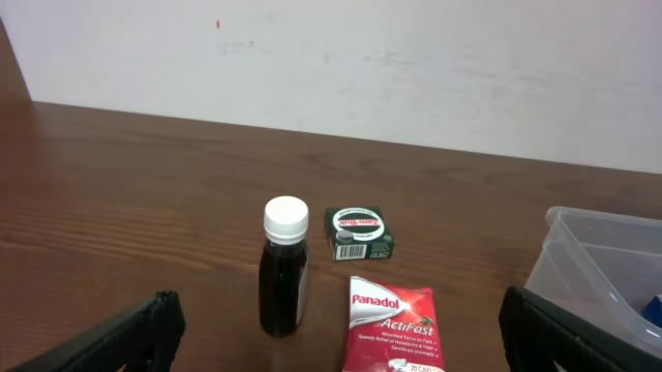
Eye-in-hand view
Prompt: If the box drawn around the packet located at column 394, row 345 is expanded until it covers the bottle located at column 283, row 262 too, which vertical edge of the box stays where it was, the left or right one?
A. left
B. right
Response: B. right

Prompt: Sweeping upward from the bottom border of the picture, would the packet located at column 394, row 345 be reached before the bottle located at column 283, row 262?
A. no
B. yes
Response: B. yes

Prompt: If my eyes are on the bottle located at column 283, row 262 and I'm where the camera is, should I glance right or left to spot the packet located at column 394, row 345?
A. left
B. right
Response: B. right

